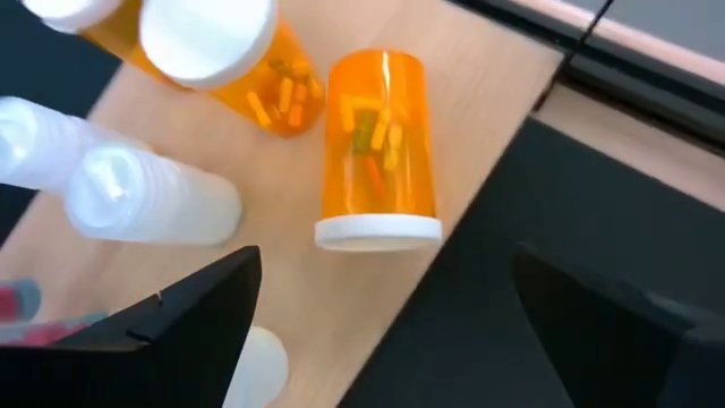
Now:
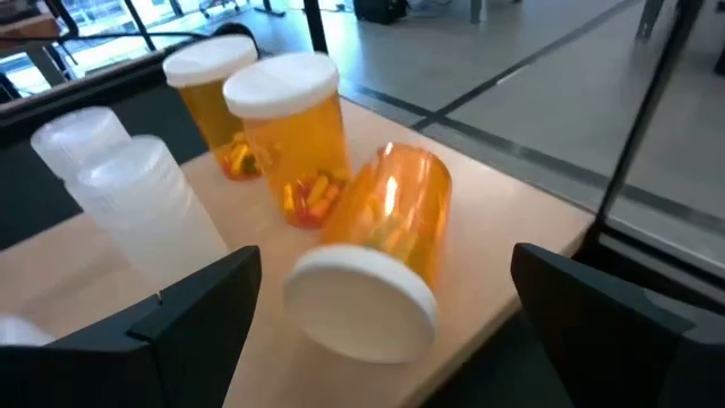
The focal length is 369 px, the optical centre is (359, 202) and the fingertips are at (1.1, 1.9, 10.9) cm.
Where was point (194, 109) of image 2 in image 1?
[98, 43]
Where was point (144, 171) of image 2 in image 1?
[139, 190]
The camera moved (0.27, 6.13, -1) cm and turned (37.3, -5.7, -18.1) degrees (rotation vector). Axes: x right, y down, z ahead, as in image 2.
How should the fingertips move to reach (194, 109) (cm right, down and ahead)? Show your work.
Same point in image 1: (98, 43)
Lens distortion: small
Corrected for the turn = (98, 43) rotated by (-37.3, 5.7, 18.1) degrees = (190, 235)
Shift in y = 235 - 109 = 126 px
Pixels from centre = 235 - 202 = 33 px
Depth = (focal length × move down - pixels from centre × move ahead) / shift = (369 × 6.13 - 33 × (-1)) / 126 = (2261.97 - (-33)) / 126 = 2294.97 / 126 = 18.2 cm
Right of the camera = (x - centre x) × depth / focal length = (194 - 359) × 18.2 / 369 = -8.1 cm
Down from the camera = (y - centre y) × depth / focal length = (109 - 202) × 18.2 / 369 = -4.6 cm
Offset = (right, down, depth) - fingertips = (-8.1, -4.6, 18.2) - (1.1, 1.9, 10.9) = (-9.2, -6.5, 7.3) cm
Between the fingers? no
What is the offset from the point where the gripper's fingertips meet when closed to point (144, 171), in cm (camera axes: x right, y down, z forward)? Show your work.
Same point in image 1: (139, 190)
Lens distortion: small
Corrected for the turn = (139, 190) rotated by (-37.3, 5.7, 18.1) degrees = (135, 374)
Shift in y = 374 - 171 = 203 px
Pixels from centre = 374 - 202 = 172 px
Depth = (focal length × move down - pixels from centre × move ahead) / shift = (369 × 6.13 - 172 × (-1)) / 203 = (2261.97 - (-172)) / 203 = 2433.97 / 203 = 12.0 cm
Right of the camera = (x - centre x) × depth / focal length = (144 - 359) × 12.0 / 369 = -7.0 cm
Down from the camera = (y - centre y) × depth / focal length = (171 - 202) × 12.0 / 369 = -1.0 cm
Offset = (right, down, depth) - fingertips = (-7.0, -1.0, 12.0) - (1.1, 1.9, 10.9) = (-8.1, -2.9, 1.1) cm
Between the fingers? no
